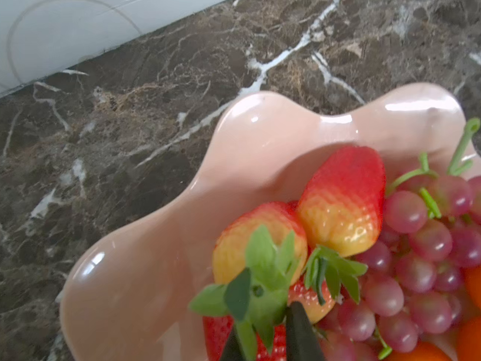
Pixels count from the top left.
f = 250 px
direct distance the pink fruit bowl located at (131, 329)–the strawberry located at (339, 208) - 9.8 cm
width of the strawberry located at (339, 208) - 3.7 cm
